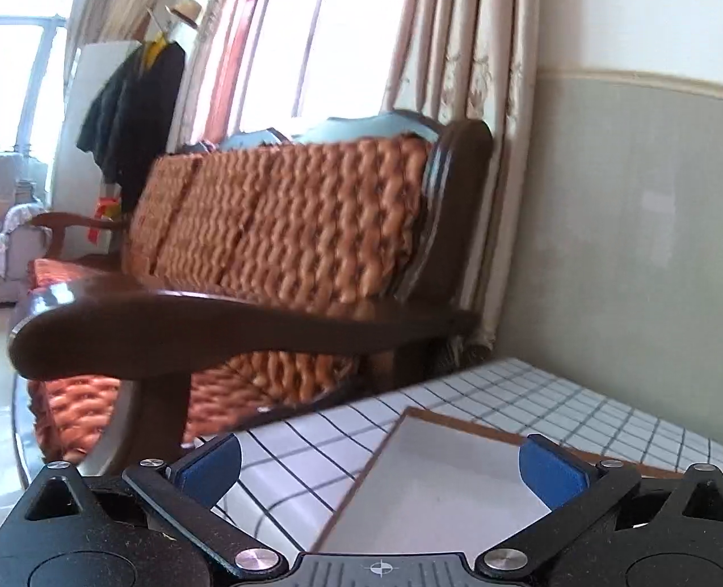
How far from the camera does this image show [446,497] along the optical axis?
0.30 m

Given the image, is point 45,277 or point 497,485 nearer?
point 497,485

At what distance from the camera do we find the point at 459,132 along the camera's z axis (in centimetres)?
66.0

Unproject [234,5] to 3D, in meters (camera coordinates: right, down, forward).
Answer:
(-0.603, -1.364, 1.597)

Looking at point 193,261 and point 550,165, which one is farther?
point 193,261

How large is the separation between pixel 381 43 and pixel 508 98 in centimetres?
60.1

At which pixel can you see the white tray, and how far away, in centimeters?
[439,487], 30.8 centimeters

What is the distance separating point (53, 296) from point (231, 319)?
172 mm

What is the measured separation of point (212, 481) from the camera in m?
0.11

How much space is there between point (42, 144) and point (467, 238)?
3.17 m

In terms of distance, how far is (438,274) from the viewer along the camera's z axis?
69.6cm

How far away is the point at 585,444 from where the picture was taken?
0.42 m

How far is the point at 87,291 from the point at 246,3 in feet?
6.51

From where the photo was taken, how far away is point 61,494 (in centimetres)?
7.0

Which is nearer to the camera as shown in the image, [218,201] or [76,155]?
[218,201]

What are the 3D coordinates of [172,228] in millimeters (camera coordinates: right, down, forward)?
(-641, -232, 1333)

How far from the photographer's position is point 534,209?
2.364ft

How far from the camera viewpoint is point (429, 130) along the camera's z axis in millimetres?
736
